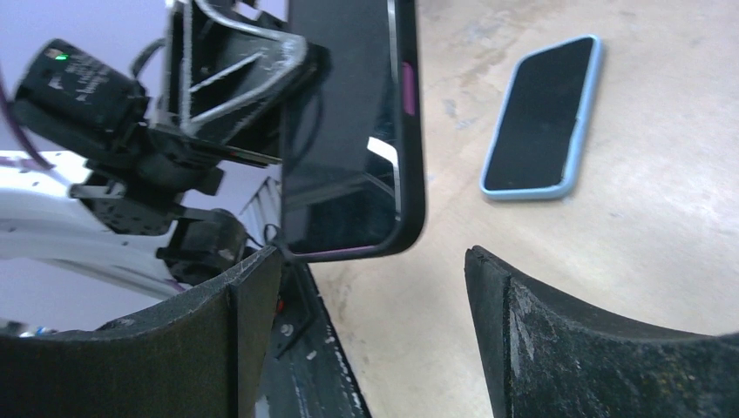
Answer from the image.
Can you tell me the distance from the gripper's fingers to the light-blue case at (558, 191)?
I estimate 0.182 metres.
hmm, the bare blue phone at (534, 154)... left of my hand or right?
Right, no doubt.
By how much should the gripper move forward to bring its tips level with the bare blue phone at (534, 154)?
0.140 metres forward.
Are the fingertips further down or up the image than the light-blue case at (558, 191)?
In the image, the fingertips appear further down.
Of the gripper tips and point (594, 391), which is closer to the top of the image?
The gripper tips are nearer the top of the image than point (594, 391).
